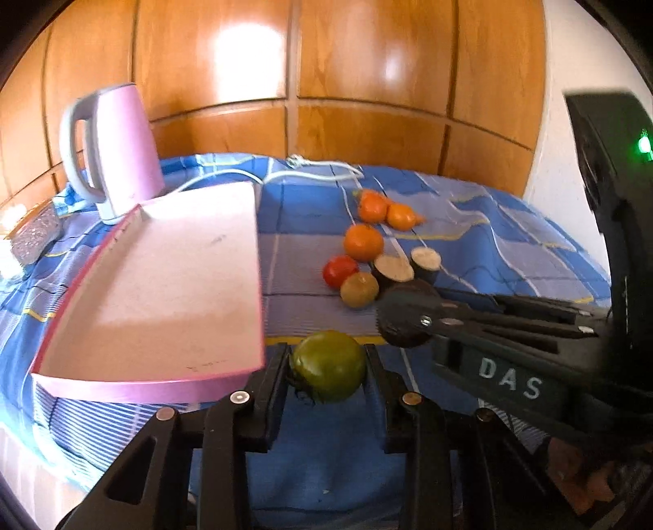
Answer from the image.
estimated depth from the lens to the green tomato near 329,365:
0.103 m
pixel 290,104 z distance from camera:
0.438 m
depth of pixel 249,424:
0.069 m
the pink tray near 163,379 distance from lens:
0.097 m
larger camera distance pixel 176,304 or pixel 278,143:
pixel 278,143
